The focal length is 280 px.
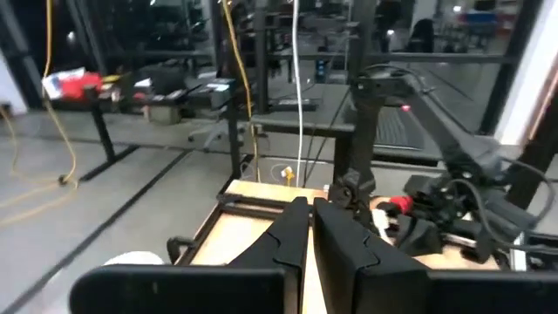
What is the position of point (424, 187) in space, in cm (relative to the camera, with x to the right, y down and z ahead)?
(23.5, 4.5, 46.2)

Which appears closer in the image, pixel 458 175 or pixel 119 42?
pixel 458 175

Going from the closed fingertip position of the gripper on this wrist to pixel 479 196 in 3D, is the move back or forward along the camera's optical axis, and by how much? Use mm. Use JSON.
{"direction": "forward", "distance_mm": 340}

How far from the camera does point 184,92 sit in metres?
2.16

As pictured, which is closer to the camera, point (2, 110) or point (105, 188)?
point (105, 188)

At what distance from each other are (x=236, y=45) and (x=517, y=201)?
2432 mm

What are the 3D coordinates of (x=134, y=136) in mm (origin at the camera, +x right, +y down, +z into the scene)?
(-1857, -296, 3548)

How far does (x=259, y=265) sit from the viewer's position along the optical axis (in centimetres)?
5.8

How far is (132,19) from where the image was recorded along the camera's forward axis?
3597 mm

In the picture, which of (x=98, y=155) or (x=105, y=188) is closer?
(x=105, y=188)

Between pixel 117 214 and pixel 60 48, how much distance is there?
3016mm

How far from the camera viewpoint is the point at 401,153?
1.03 metres

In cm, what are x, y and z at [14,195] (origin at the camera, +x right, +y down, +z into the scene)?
(-236.1, 31.7, 246.7)

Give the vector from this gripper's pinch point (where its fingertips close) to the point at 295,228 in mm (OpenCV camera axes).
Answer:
(-6, -1, -33)

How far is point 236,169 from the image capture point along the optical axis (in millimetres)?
2547

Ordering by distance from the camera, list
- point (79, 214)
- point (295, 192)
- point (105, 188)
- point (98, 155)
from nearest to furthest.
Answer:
point (295, 192) < point (79, 214) < point (105, 188) < point (98, 155)

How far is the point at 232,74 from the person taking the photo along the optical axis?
2745mm

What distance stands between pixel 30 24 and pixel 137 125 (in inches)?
80.69

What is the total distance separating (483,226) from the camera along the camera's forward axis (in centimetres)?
41.4

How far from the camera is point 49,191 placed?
2.51 meters

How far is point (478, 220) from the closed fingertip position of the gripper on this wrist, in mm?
480

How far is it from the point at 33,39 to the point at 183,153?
306.3 cm

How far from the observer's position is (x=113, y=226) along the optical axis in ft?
6.79

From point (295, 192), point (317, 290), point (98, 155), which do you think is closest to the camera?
point (317, 290)

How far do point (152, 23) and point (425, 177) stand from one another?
4063 millimetres

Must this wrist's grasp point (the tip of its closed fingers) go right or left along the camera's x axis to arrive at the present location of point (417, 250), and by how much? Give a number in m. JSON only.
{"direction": "right", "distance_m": 0.213}

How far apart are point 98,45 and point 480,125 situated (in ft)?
16.07
